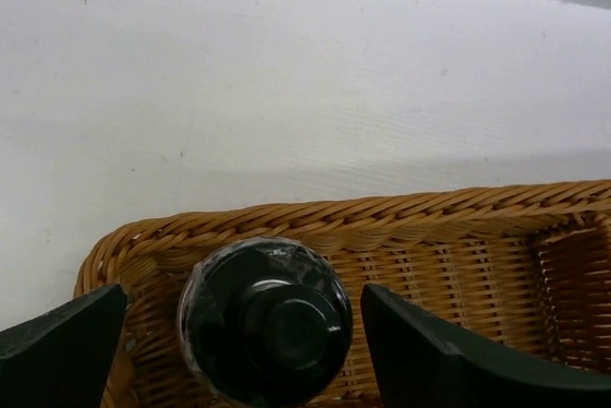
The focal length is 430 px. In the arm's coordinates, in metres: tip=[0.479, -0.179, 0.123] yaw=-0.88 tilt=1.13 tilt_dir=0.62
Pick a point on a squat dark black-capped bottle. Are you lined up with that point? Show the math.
Squat dark black-capped bottle: pixel (265, 320)
Spot straight below the gripper: (241, 294)
Error right in the picture ~ 0.005 m
Error up in the picture ~ -0.011 m
Picture right, in the arm's axes = (cos(yaw), sin(yaw)) = (cos(-0.88), sin(-0.88)) = (0.637, -0.771)
Picture up, in the arm's axes = (-sin(yaw), cos(yaw)) = (0.771, 0.637)
Move = error right * picture right + error up * picture up = 0.005 * (0.637, -0.771) + (-0.011) * (0.771, 0.637) = (-0.005, -0.011) m
Target = tip + move = (0.479, -0.179) + (-0.005, -0.011) = (0.474, -0.190) m
Distance to move = sqrt((-0.005)**2 + (-0.011)**2) = 0.012 m
Lined up (within 0.02 m)? 0.012 < 0.02, so yes
